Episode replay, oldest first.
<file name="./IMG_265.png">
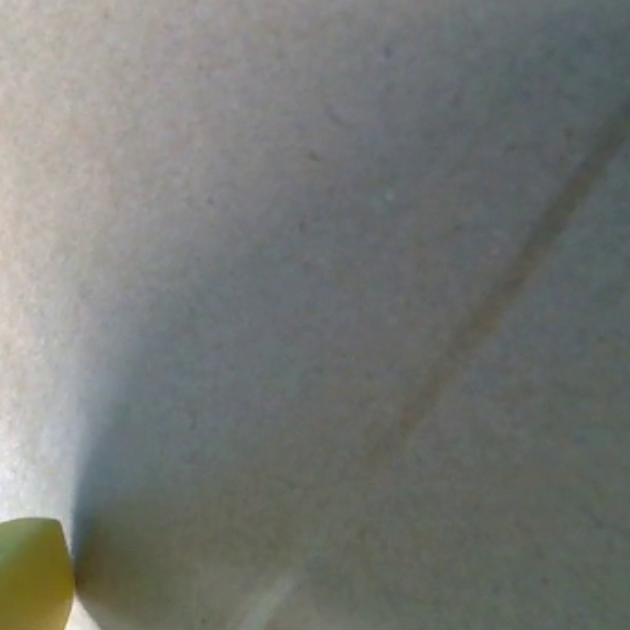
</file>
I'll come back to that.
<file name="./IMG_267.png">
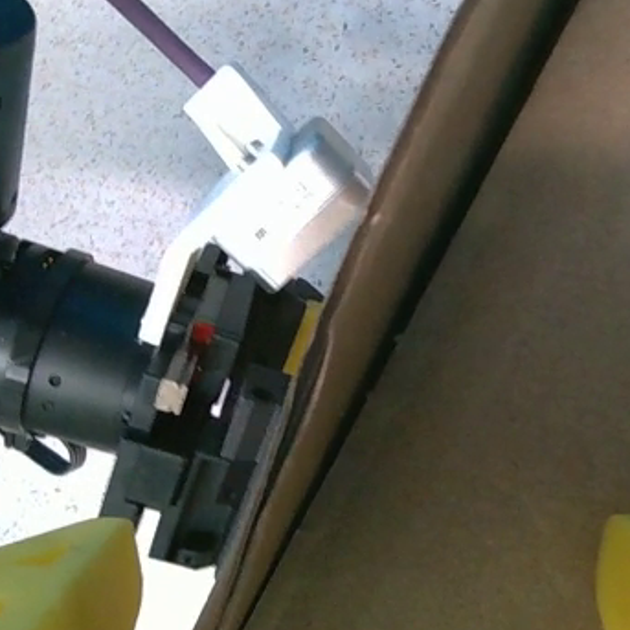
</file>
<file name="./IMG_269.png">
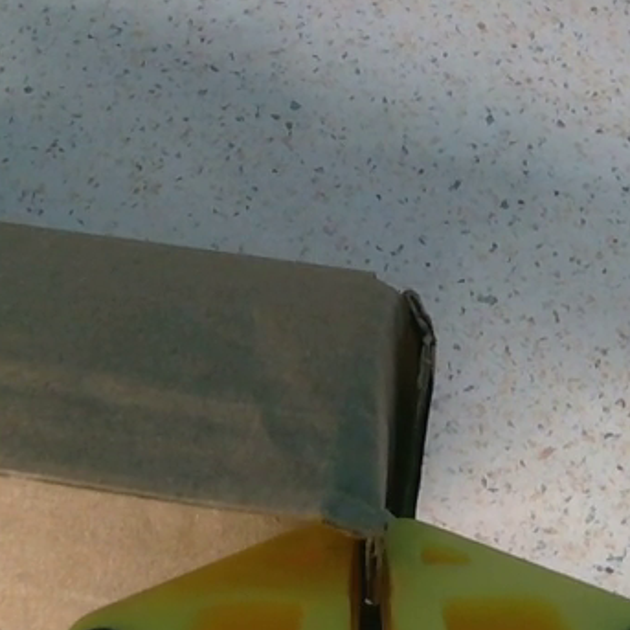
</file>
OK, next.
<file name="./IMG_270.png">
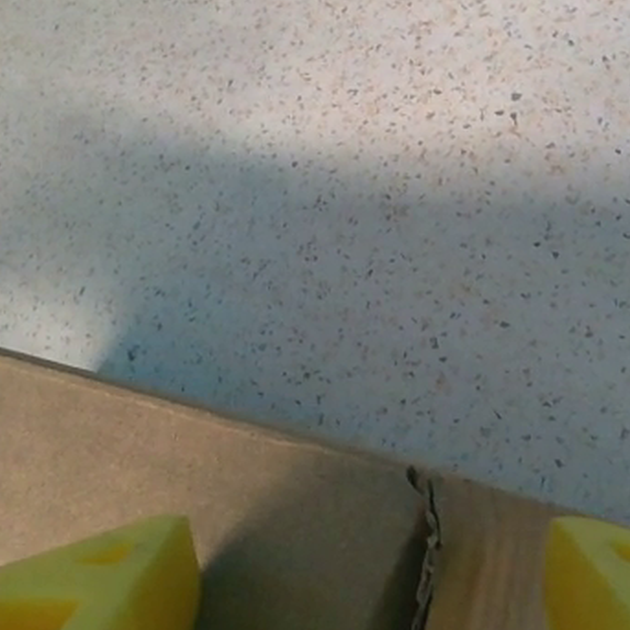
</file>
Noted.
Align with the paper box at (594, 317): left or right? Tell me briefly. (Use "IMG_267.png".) Looks like right.
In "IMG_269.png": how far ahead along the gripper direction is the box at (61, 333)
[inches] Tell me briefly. Estimated 0.5 inches.
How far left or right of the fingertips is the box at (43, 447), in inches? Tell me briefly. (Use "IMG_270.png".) 2.3 inches to the left or so.
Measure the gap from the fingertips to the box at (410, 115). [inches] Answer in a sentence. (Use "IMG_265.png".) It's 2.4 inches.
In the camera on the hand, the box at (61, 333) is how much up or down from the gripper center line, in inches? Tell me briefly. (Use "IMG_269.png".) A correction of 1.0 inches up.
